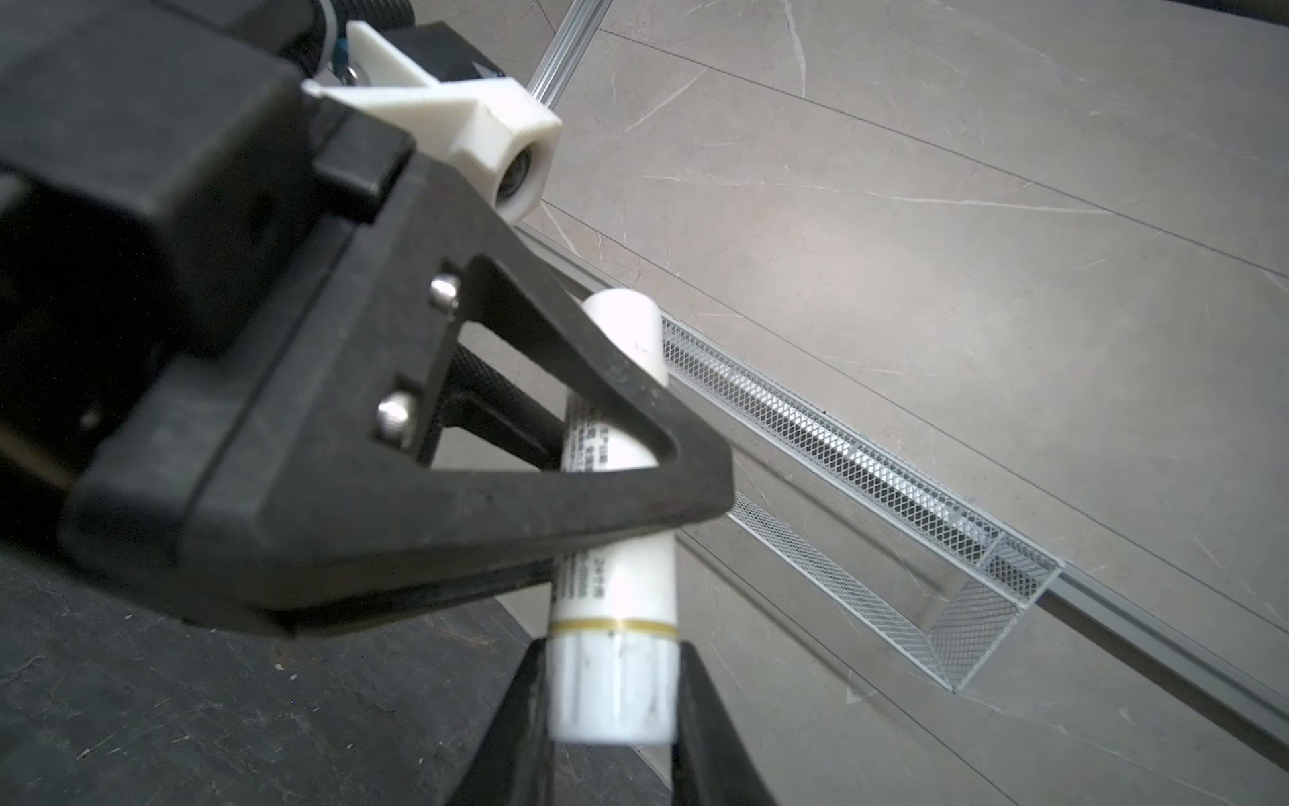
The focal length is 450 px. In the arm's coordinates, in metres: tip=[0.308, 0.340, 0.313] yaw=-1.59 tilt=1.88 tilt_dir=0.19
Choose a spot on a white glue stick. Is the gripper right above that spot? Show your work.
White glue stick: pixel (611, 645)
Going straight down, the gripper lands at: (611, 661)
Gap right in the picture: about -0.008 m
Gap up in the picture: about -0.015 m (as if seen from straight overhead; perspective puts the point's pixel above the landing spot)
Picture right, in the arm's axes = (cos(yaw), sin(yaw)) = (cos(-1.59), sin(-1.59)) = (-0.019, -1.000)
Picture up, in the arm's axes = (-sin(yaw), cos(yaw)) = (1.000, -0.019)
Move = gap right * picture right + gap up * picture up = -0.008 * (-0.019, -1.000) + (-0.015) * (1.000, -0.019) = (-0.015, 0.008) m
Goal = tip + move = (0.308, 0.340) + (-0.015, 0.008) = (0.293, 0.348) m
Length of the move = sqrt((-0.015)^2 + 0.008^2) = 0.017 m
Lined up (within 0.02 m)? 0.017 < 0.02, so yes
